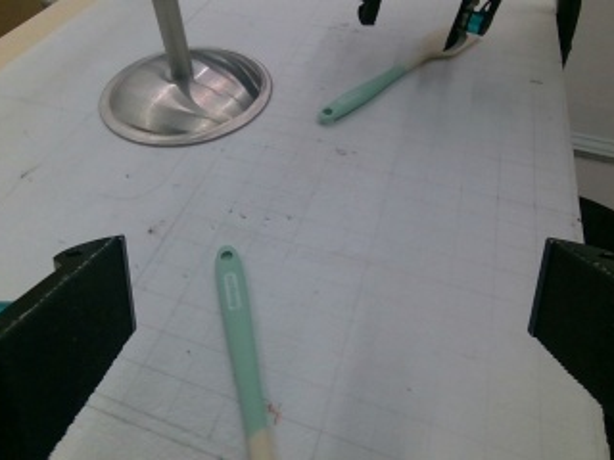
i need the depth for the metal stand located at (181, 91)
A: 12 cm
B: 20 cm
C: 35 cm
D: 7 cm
C
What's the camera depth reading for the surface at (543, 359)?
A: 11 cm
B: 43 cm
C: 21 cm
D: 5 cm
C
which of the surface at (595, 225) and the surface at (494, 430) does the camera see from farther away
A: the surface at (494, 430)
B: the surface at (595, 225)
B
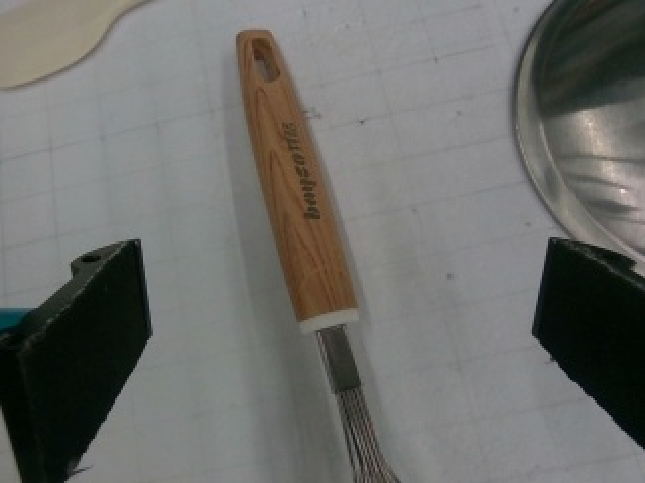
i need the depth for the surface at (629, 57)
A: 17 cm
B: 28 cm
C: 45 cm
A
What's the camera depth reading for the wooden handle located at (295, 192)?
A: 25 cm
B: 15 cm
B
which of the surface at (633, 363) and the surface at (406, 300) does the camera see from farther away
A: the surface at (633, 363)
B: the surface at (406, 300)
B
